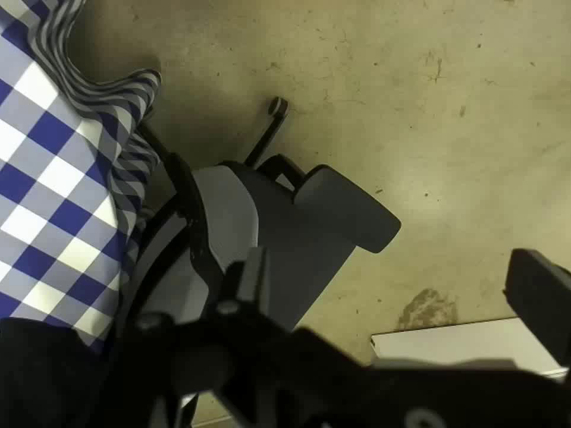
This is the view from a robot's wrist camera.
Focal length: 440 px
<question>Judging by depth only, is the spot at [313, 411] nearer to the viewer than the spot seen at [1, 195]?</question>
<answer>yes</answer>
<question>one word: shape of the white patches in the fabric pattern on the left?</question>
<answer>Square</answer>
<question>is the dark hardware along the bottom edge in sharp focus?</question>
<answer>No, it's blurry and very dark.</answer>
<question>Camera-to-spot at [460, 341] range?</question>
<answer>Depth: 176 centimeters.</answer>
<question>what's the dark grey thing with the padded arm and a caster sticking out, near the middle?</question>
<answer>It looks like an office chair.</answer>
